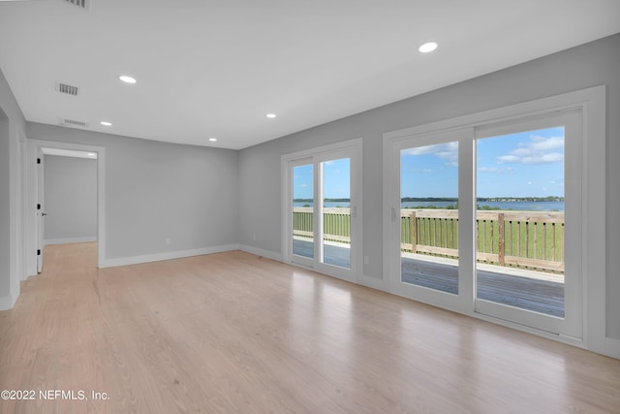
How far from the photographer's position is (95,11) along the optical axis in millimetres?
1798

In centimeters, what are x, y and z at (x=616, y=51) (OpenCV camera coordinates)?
(232, -117, 206)

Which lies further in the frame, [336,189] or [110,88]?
[336,189]

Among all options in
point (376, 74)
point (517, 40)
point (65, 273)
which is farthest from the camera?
point (65, 273)

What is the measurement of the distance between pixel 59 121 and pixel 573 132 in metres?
6.50

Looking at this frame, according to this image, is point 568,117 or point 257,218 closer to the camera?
point 568,117

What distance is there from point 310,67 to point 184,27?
1.09 m

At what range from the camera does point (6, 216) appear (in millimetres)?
3006

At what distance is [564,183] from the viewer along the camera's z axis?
2.33m

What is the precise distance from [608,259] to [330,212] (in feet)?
10.2

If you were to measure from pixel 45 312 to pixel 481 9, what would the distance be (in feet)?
15.9

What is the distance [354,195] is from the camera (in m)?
4.04

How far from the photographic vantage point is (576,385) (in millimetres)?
1770

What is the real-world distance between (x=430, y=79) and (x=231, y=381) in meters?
3.22

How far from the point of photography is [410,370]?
193cm

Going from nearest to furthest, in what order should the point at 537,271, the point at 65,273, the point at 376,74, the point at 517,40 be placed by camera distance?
1. the point at 517,40
2. the point at 376,74
3. the point at 537,271
4. the point at 65,273

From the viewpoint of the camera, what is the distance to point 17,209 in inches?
131

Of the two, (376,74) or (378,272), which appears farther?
(378,272)

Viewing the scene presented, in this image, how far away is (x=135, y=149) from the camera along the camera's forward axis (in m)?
5.32

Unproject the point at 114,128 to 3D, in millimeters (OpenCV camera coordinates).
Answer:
(-3345, -1345, 4684)

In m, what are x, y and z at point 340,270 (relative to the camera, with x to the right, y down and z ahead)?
(0.47, 0.98, 4.25)

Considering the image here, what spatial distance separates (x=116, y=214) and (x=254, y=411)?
16.3 feet

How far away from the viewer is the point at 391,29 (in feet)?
6.59
